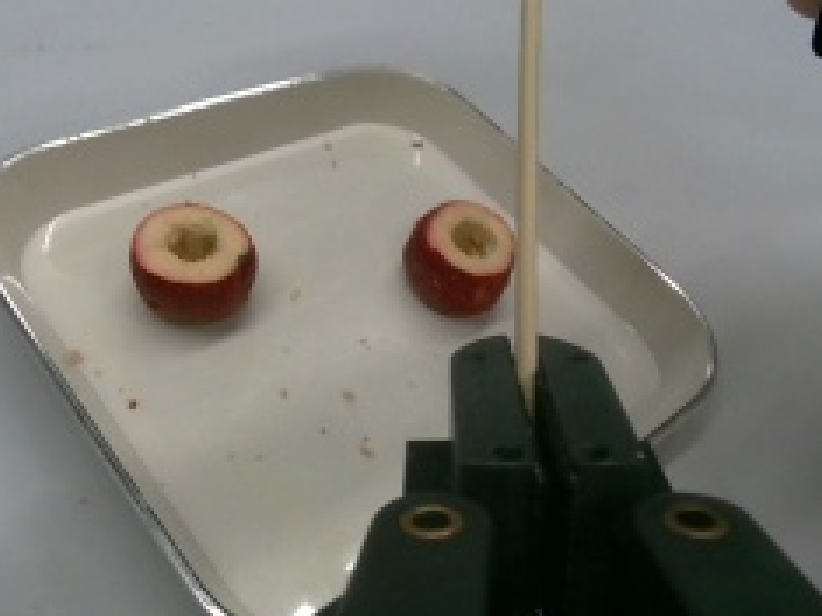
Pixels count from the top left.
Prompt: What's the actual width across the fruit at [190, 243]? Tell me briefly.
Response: For the fruit at [190, 243], the width is 28 mm.

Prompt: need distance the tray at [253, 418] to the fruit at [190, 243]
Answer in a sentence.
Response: The vector from the tray at [253, 418] to the fruit at [190, 243] has a length of 47 mm.

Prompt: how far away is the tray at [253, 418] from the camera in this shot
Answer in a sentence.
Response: The image puts the tray at [253, 418] at a depth of 175 mm.

